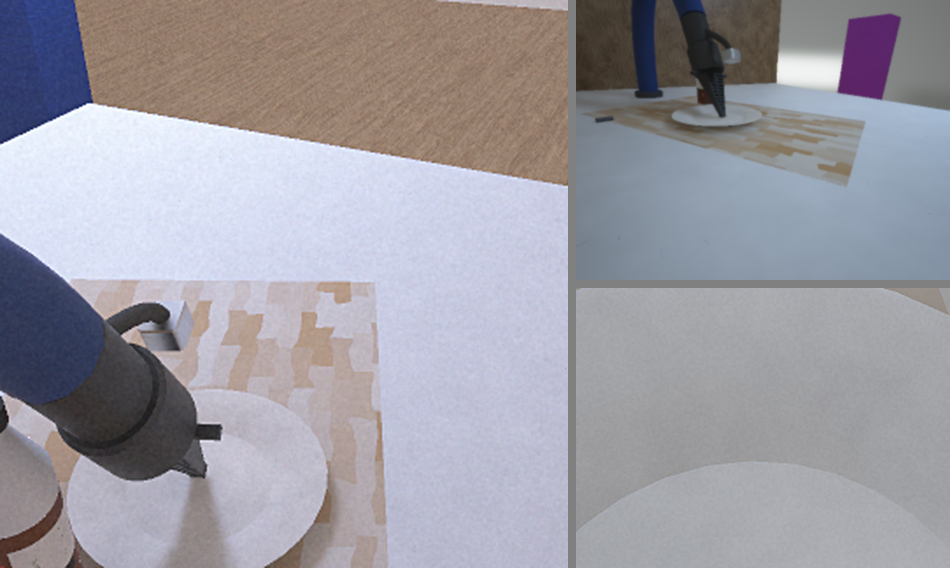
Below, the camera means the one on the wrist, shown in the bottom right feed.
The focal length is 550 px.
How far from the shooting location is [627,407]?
121 mm

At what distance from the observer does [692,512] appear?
0.402 ft

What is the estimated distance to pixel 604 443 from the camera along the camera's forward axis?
0.393ft

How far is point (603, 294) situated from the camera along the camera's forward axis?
123 mm

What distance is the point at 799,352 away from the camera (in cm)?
12.9

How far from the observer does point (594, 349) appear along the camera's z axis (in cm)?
12.1

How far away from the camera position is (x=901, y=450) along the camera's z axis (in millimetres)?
130

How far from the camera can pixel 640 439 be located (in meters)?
0.122
